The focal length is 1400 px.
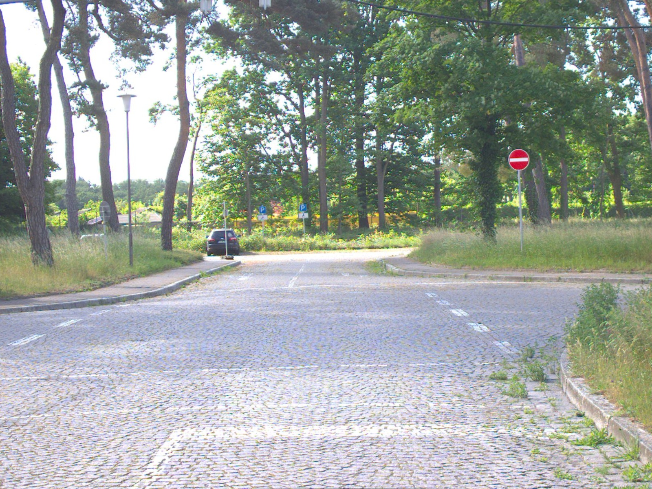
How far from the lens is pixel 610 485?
820 centimetres

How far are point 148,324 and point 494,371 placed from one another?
27.9 feet

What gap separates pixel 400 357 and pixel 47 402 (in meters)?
4.28

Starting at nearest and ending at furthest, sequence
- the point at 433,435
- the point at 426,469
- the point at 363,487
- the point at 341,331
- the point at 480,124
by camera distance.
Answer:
the point at 363,487, the point at 426,469, the point at 433,435, the point at 341,331, the point at 480,124

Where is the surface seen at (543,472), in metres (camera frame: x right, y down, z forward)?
(1.32, 1.38, 8.48)

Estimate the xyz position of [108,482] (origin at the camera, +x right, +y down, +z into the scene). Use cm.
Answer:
(-129, 140, 829)

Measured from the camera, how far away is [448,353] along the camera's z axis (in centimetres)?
1558

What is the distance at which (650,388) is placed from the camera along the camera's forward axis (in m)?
10.1

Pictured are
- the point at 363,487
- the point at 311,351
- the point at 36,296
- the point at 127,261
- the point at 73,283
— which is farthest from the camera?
the point at 127,261

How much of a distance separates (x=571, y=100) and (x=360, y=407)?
106 ft

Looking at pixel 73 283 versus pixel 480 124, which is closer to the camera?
pixel 73 283

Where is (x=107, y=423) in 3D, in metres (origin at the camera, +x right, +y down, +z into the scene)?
(-1.68, 1.37, 10.78)

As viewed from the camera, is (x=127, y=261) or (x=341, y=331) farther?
(x=127, y=261)

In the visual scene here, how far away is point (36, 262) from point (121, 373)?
25070mm

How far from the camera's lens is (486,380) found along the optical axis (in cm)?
1315

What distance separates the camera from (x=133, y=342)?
1843 cm

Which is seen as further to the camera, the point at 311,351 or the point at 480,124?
the point at 480,124

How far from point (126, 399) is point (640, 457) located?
200 inches

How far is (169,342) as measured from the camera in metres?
18.0

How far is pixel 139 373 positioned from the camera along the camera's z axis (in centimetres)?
1444

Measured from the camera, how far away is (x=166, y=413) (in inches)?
444

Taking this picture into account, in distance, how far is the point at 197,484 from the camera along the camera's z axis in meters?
8.05

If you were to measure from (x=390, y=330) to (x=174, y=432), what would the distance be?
8904 millimetres
